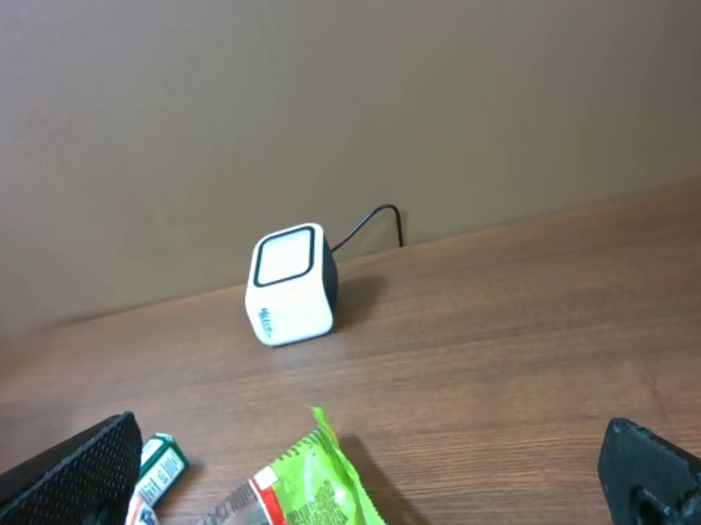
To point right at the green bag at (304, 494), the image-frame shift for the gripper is down.
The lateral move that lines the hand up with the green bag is 4.0 centimeters to the left.
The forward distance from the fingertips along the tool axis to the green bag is 12.9 centimeters.
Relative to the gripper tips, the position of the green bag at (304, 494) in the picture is lower.
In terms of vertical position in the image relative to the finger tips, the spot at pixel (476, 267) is further up.
